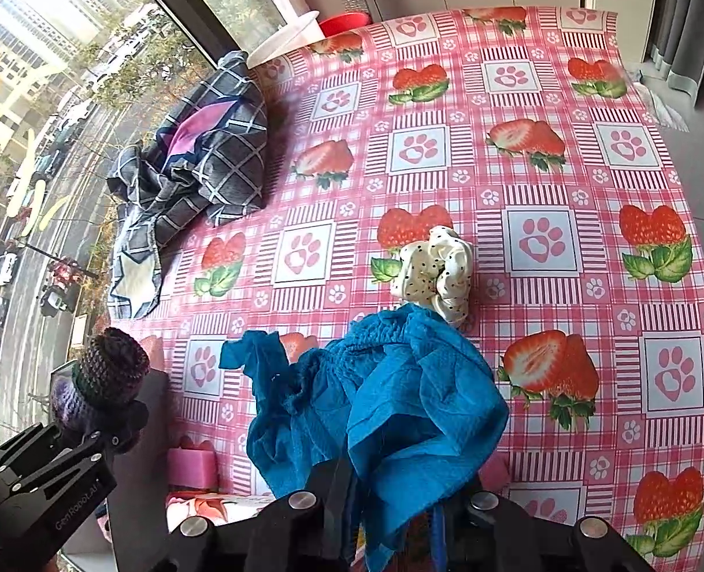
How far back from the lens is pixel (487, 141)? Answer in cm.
Looks like 35.6 centimetres.

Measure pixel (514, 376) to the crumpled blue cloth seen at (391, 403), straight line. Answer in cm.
22.2 centimetres

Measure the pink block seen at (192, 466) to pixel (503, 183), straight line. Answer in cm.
Straight line: 44.4 centimetres.

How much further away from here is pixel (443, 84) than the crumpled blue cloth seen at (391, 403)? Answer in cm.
It's 33.1 centimetres deeper.

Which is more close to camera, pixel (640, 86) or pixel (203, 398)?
That's pixel (203, 398).

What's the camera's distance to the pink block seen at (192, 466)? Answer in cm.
Roughly 32.5 centimetres.

